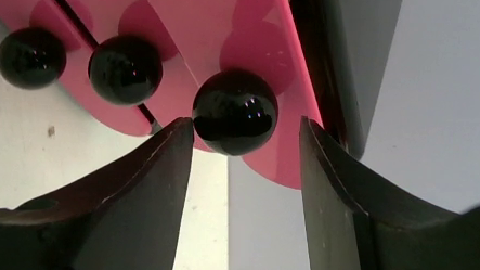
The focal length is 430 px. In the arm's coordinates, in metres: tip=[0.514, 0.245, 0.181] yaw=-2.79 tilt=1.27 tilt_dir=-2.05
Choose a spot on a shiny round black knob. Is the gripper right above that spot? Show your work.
Shiny round black knob: at (126, 72)
Spot straight below the gripper: (244, 128)
Gap right in the image ≈ 0.006 m (measured parallel to the ground, though from here the point appears left of the landing spot)
Gap up in the image ≈ 0.015 m
Image right, in the arm's axes = (cos(yaw), sin(yaw)) = (cos(-2.79), sin(-2.79)) = (-0.939, -0.344)
Image up, in the arm's axes = (-sin(yaw), cos(yaw)) = (0.344, -0.939)
Move = gap right × image right + gap up × image up = 0.006 × (-0.939, -0.344) + 0.015 × (0.344, -0.939) = (0.000, -0.016) m
Goal = tip + move = (0.514, 0.245) + (0.000, -0.016) = (0.514, 0.229) m
Distance to move = √(0.000² + (-0.016)²) = 0.016 m
Lined up (within 0.02 m)? 0.016 < 0.02, so yes
